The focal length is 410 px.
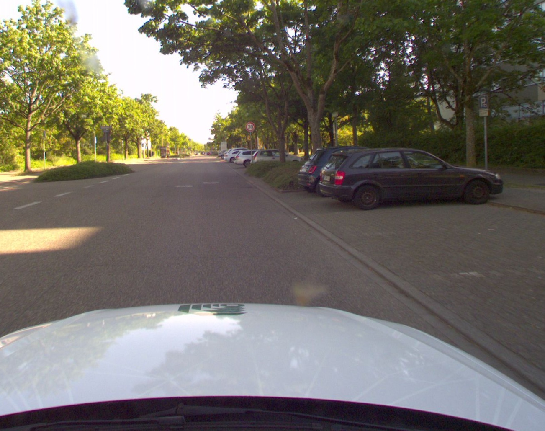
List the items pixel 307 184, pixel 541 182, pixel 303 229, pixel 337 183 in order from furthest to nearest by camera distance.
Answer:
1. pixel 541 182
2. pixel 307 184
3. pixel 337 183
4. pixel 303 229

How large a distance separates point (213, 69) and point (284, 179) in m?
9.50

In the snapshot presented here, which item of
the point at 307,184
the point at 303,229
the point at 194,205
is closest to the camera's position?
the point at 303,229

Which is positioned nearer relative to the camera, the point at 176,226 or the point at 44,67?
the point at 176,226

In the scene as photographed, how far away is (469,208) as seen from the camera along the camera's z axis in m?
9.79

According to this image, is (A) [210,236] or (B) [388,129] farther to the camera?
(B) [388,129]

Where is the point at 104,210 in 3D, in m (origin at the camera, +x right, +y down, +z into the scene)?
(-4.35, -0.08, 10.01)

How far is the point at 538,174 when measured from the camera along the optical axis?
656 inches

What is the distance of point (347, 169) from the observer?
9904 mm

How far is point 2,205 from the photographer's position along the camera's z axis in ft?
37.6

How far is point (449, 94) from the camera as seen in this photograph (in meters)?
25.1

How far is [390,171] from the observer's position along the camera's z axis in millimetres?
10020

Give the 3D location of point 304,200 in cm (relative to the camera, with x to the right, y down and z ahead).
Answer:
(82, -44, 1198)

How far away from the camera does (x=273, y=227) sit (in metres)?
8.28

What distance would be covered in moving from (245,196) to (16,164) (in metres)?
24.4

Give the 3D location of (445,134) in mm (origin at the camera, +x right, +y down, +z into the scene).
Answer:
(9060, -4417, 23204)

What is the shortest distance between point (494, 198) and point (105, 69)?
92.3 ft

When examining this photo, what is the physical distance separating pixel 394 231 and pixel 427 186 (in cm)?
313

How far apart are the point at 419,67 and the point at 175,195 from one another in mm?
17214

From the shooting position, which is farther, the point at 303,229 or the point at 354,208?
the point at 354,208

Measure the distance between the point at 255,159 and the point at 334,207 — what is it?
1803 cm

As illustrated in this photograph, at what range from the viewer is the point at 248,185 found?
58.6ft

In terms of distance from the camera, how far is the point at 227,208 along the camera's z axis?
10655 mm
